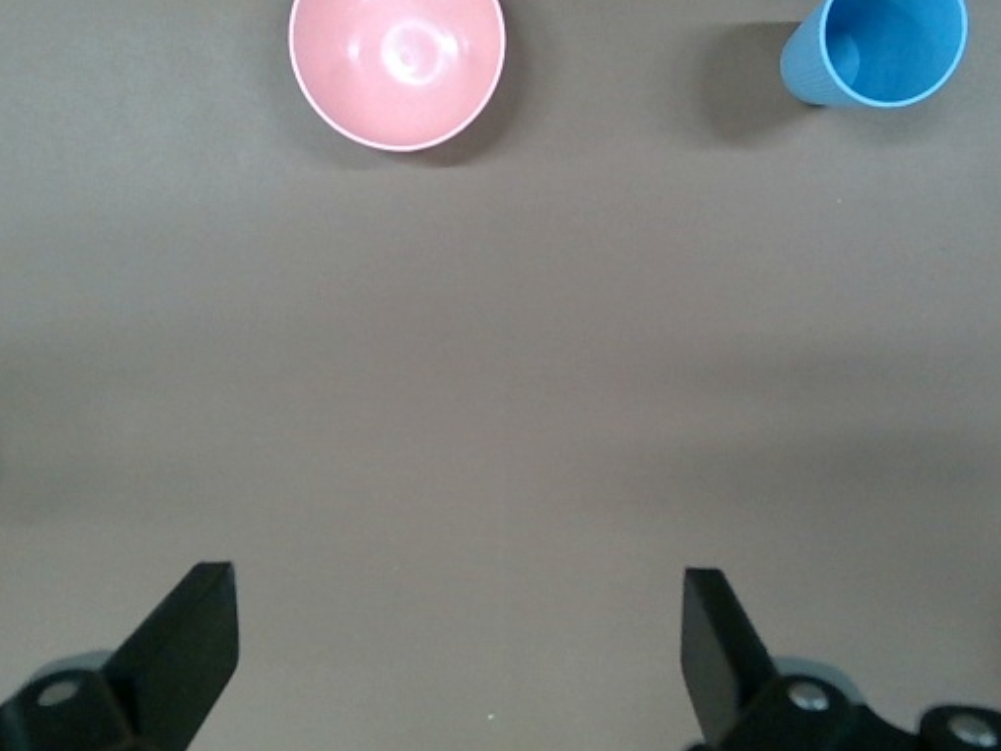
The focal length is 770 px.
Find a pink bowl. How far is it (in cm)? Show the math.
Location: (397, 26)
Edges: (290, 39), (505, 39)
Apparent span = 505 - 290 = 215 px
True span: about 13.6 cm
Depth = focal length * true span / apparent span = 770 * 13.6 / 215 = 48.7 cm
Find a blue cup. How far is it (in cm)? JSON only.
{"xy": [881, 42], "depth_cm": 49.9}
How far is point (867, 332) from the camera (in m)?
0.556
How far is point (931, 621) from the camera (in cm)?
58.9
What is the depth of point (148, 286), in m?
0.553
